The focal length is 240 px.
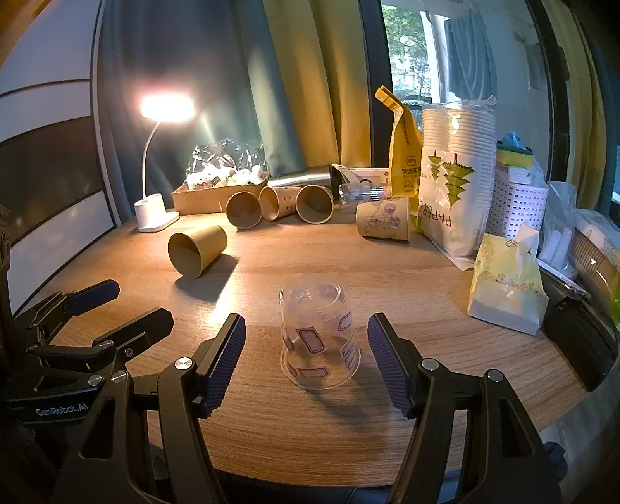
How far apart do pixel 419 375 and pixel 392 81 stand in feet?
2.343

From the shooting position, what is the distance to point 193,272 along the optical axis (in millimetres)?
324

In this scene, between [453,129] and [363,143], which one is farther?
[363,143]

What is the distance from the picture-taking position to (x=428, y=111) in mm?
289

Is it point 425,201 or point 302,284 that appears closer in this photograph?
point 302,284

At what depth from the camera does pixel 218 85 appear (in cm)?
49.9

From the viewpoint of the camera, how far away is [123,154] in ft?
1.792

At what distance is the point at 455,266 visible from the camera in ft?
0.941

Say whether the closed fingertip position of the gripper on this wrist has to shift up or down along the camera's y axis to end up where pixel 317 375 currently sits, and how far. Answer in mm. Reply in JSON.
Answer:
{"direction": "down", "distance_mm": 55}

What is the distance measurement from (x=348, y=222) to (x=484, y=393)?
0.410 meters

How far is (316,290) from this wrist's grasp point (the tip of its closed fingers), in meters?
0.046

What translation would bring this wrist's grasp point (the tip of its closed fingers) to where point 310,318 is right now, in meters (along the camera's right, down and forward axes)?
(0.001, 0.005, 0.022)

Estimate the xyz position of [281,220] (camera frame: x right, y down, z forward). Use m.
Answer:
(-0.052, -0.069, 0.487)

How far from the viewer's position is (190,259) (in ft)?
1.117

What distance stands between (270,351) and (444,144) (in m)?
0.346

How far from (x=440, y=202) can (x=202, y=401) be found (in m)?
0.357

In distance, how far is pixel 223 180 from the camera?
0.547 metres

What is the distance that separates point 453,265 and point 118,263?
59.7cm

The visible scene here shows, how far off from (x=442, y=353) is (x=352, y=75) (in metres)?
0.552

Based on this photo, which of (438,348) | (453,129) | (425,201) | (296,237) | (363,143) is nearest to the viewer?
(438,348)

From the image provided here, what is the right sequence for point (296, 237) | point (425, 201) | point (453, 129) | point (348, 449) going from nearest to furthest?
point (348, 449), point (453, 129), point (425, 201), point (296, 237)

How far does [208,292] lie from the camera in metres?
0.290

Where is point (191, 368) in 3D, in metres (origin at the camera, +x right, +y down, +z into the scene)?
(-0.041, 0.041, 0.071)

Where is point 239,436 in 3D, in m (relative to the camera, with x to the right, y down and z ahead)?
(-0.049, 0.133, 0.132)

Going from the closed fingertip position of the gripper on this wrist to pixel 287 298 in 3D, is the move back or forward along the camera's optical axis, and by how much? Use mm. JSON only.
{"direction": "forward", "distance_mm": 37}

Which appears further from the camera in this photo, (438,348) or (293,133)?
(293,133)

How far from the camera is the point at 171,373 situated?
6.7 cm
